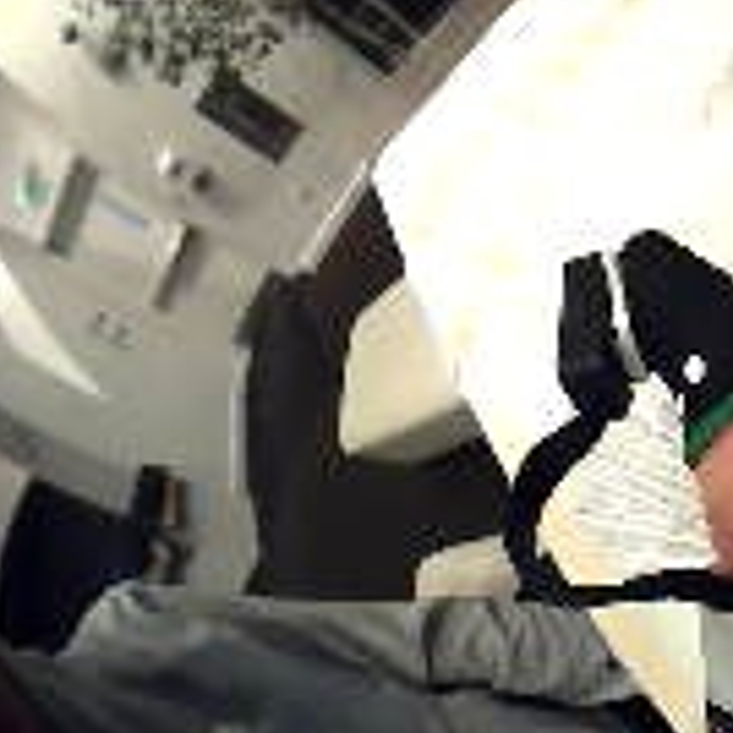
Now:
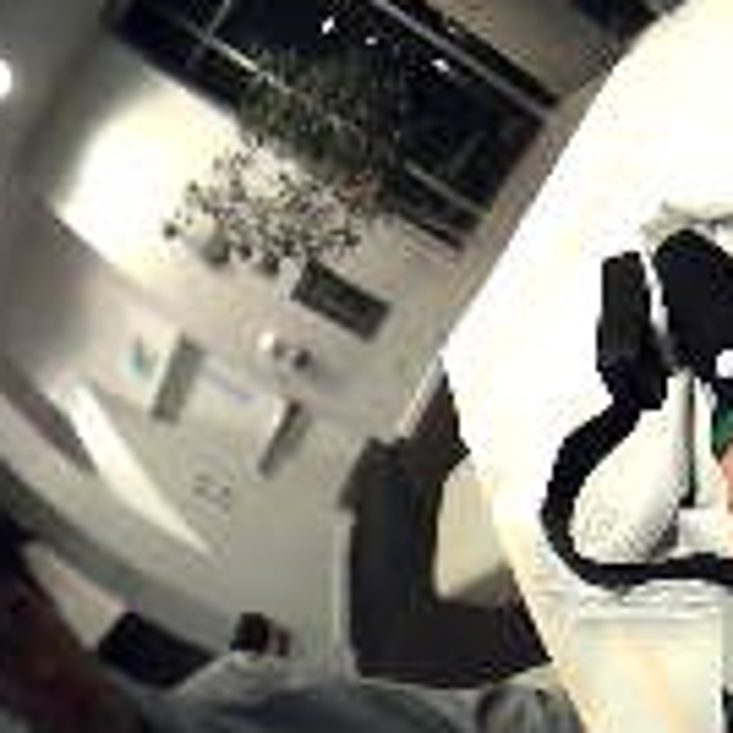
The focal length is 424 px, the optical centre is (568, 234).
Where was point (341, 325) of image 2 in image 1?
[251, 145]
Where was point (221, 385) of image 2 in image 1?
[116, 210]
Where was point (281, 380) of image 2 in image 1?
[180, 203]
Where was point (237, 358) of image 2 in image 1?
[135, 179]
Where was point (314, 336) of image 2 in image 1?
[219, 154]
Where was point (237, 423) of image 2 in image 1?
[132, 252]
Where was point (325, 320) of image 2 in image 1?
[233, 137]
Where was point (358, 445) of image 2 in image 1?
[259, 276]
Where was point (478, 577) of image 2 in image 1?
[394, 431]
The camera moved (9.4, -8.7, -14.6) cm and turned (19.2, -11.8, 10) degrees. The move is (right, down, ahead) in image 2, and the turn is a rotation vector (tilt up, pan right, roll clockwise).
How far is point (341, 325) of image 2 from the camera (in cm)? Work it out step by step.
Match in image 1: (251, 145)
Lens distortion: too large to triangulate
Estimated depth ≈ 276.2 cm
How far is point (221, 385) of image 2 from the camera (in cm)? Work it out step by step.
Match in image 1: (116, 210)
Lens distortion: too large to triangulate
Estimated depth ≈ 241.9 cm
